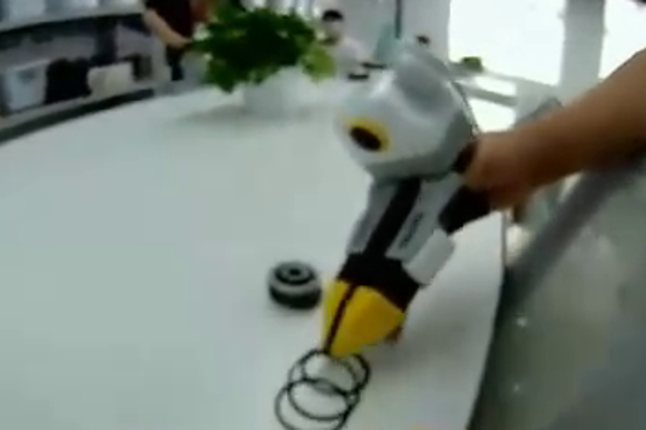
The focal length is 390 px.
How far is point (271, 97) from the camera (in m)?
0.90
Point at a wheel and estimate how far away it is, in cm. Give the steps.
Location: (293, 284)
Edges: (294, 260), (294, 308)
Apparent size = 308 - 260 = 48 px
True size ≈ 3.9 cm
Distance = focal length · true size / apparent size = 390 · 3.9 / 48 = 31.7 cm
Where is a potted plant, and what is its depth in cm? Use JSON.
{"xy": [260, 41], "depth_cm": 78.8}
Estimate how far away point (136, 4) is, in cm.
194.5
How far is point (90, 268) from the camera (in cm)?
34.8
